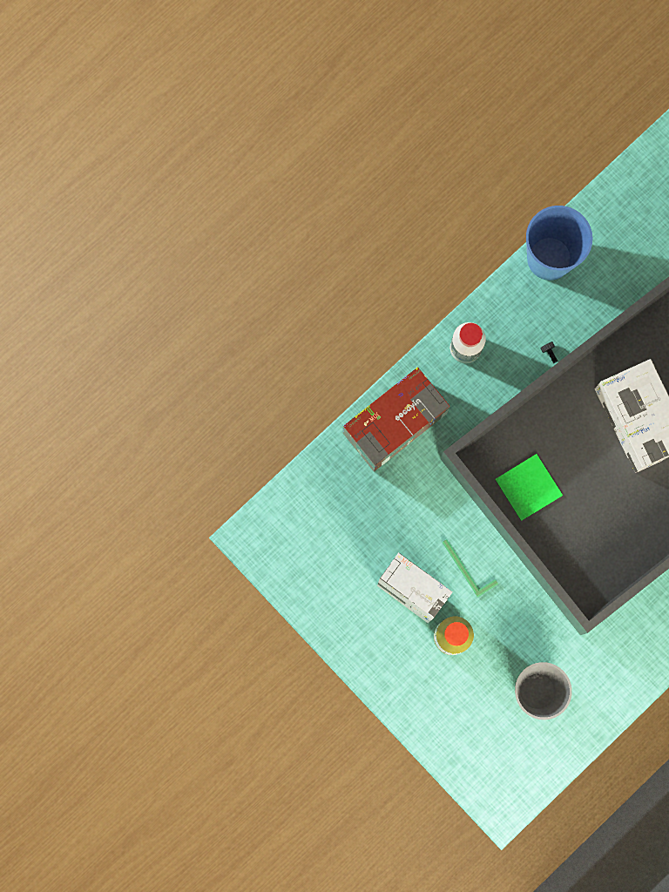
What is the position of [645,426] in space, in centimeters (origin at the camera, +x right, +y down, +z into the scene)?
(41.0, -2.6, 246.7)

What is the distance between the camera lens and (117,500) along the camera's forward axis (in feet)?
11.121

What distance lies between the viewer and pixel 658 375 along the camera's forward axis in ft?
8.126

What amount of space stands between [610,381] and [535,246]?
22.7 centimetres

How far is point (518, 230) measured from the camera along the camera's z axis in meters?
3.458

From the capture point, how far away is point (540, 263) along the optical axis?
244.8cm

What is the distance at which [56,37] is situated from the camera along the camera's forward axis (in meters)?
3.509

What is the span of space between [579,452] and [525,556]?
179 mm

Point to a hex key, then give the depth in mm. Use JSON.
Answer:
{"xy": [466, 573], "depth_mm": 2500}

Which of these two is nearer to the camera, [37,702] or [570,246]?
[570,246]

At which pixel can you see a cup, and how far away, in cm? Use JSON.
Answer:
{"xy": [543, 691], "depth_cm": 248.1}

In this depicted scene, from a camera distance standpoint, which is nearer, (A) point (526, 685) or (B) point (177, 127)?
(A) point (526, 685)

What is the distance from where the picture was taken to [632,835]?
2984 mm

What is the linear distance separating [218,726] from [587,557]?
3.448 feet

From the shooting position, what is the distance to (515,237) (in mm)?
3456

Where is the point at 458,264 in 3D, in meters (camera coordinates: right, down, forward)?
(0.228, -0.334, 3.449)

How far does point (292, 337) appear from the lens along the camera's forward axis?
11.255 ft

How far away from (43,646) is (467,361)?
3.859 feet
